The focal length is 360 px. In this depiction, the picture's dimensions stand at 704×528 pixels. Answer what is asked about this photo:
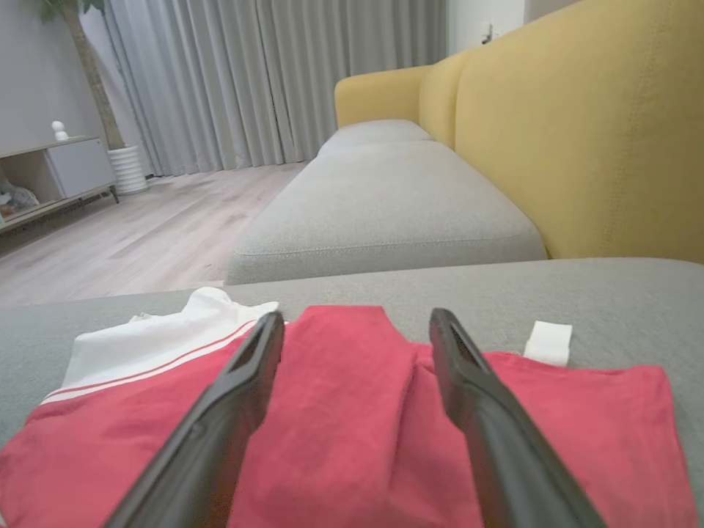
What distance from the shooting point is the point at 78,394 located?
22.3 centimetres

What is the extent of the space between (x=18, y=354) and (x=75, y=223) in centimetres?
254.6

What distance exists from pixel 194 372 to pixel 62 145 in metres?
2.800

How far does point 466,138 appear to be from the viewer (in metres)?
1.260

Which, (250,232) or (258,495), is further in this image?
(250,232)

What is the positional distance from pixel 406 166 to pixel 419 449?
898mm

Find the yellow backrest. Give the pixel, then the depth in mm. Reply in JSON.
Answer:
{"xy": [615, 132], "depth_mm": 464}

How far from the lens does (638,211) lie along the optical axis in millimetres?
475

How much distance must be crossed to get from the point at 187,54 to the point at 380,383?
155.01 inches

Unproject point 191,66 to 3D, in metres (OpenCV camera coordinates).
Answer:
(-1.429, -1.751, 3.315)

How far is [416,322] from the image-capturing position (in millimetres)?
291

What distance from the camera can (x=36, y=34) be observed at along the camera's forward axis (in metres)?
2.506

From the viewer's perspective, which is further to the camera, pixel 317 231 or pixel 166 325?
pixel 317 231

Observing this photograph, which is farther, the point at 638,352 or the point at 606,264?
the point at 606,264

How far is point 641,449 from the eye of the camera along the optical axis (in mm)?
164

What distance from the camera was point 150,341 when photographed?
0.266 m

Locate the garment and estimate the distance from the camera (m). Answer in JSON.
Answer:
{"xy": [351, 411], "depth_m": 0.142}

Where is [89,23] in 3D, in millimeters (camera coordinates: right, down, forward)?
(-2150, -1966, 3005)

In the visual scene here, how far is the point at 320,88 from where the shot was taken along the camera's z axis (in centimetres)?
333.4
